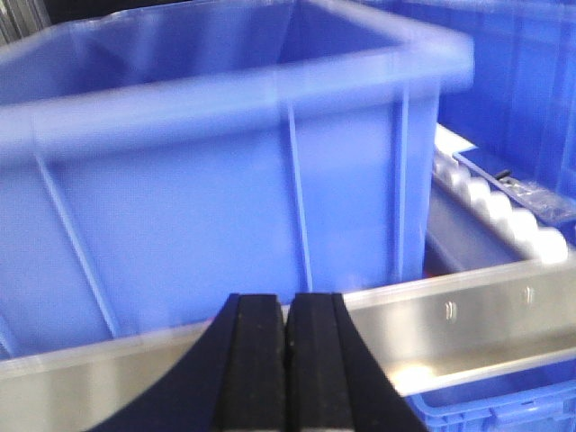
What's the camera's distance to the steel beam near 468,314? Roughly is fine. around 0.31 meters
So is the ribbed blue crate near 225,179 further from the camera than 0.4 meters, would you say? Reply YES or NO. NO
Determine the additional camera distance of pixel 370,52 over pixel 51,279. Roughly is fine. around 0.08 meters
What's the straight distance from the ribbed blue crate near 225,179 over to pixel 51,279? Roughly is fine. around 0.12 meters
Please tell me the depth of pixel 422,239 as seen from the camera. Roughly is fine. around 0.30 meters
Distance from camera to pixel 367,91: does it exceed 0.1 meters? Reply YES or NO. YES
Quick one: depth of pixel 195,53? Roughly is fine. around 0.62 meters
